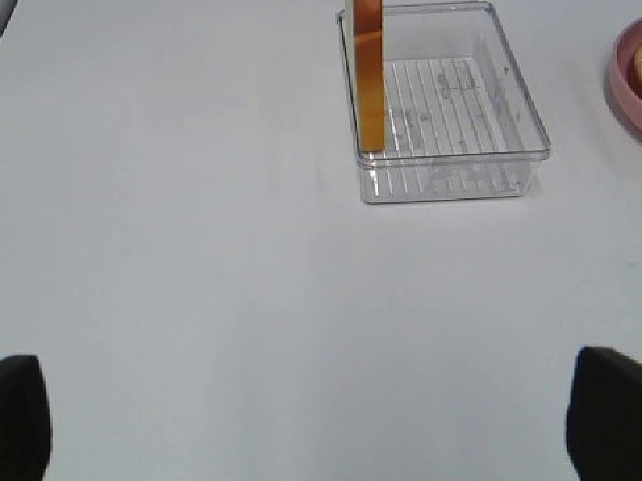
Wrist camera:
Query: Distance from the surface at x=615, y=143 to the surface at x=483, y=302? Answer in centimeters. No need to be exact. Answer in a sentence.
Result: A string stretched from the surface at x=483, y=302 to the surface at x=615, y=143 would measure 20 centimetres.
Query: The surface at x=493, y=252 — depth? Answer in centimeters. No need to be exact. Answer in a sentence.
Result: The estimated depth of the surface at x=493, y=252 from the camera is 45 centimetres.
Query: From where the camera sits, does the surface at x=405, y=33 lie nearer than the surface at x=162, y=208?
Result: no
